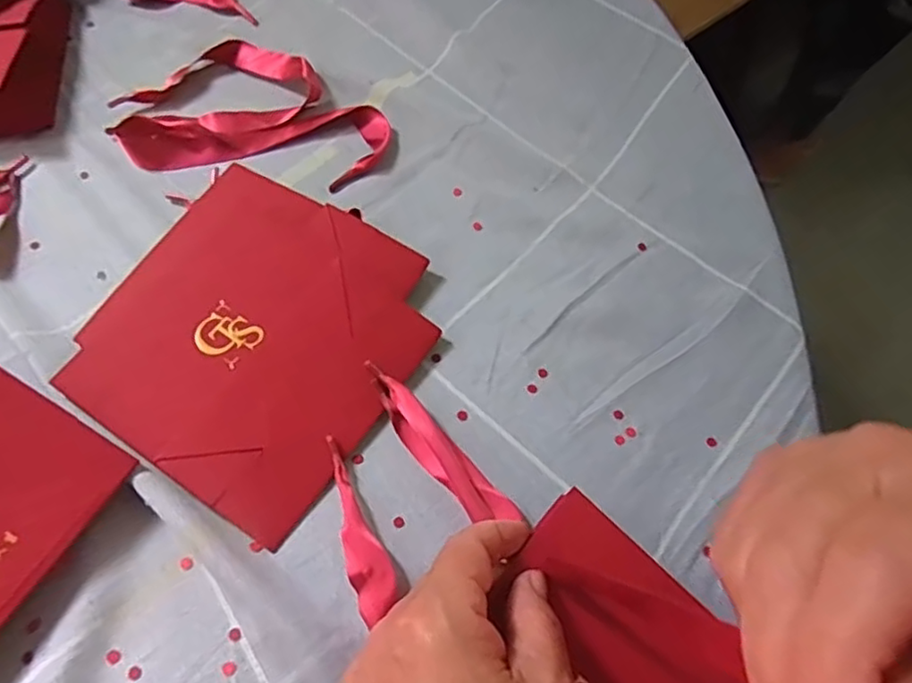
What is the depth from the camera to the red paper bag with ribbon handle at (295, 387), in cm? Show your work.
Edges: (157, 244), (519, 519)
Actual span across the line of sight: about 23.5 cm
Span in the image = sqrt((519 - 157)^2 + (519 - 244)^2) = 455 px
Focal length: about 640 px
Distance = focal length * actual span / span in the image = 640 * 23.5 / 455 = 33.1 cm
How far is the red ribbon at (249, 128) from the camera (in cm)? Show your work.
Edges: (110, 103), (392, 135)
Actual span across the line of sight: about 19.0 cm
Span in the image = sqrt((392 - 110)^2 + (135 - 103)^2) = 284 px
Distance = focal length * actual span / span in the image = 640 * 19.0 / 284 = 42.8 cm
